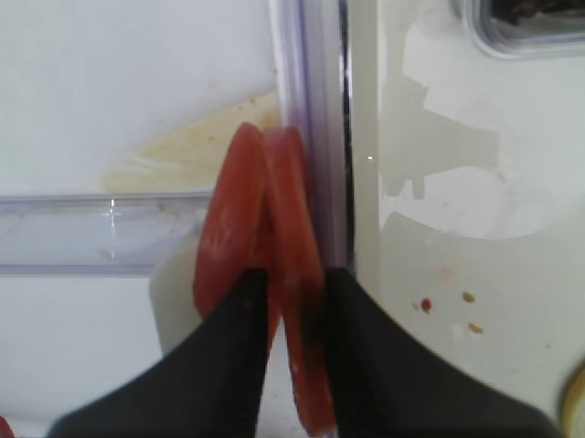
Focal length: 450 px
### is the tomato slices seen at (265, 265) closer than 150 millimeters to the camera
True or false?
True

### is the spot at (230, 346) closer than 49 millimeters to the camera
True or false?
False

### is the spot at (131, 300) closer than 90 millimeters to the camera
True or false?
False

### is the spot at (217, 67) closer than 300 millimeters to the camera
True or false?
True

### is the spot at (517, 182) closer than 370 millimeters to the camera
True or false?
True

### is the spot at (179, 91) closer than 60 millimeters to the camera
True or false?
False

